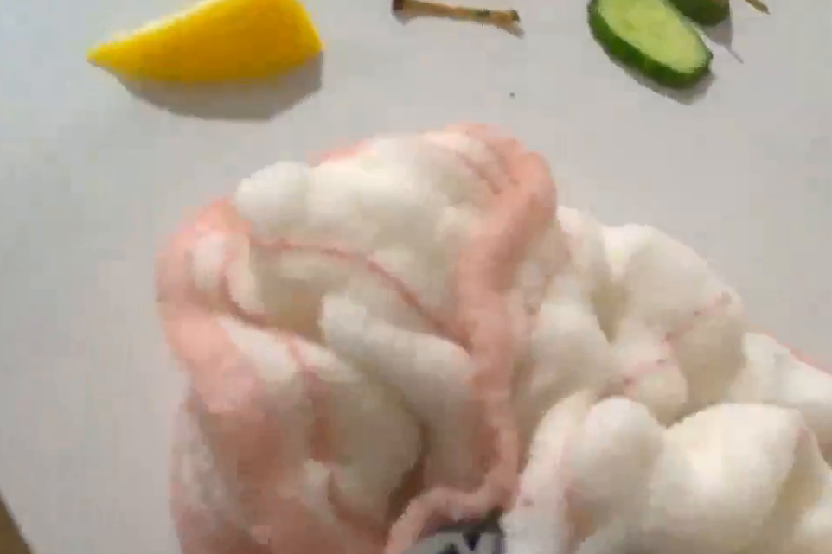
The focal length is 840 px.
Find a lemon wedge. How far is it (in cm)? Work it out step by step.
Position in the image: (251, 29)
Edges: (136, 76), (304, 9)
Apparent size = √((304 − 136)² + (76 − 9)²) = 181 px
Real size ≈ 3.0 cm
Depth = focal length × real size ÷ apparent size = 840 × 3.0 ÷ 181 = 13.9 cm
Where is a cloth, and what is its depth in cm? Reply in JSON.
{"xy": [412, 345], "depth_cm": 10.0}
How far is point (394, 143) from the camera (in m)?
0.11
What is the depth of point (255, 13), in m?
0.14
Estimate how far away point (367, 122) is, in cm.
14.8
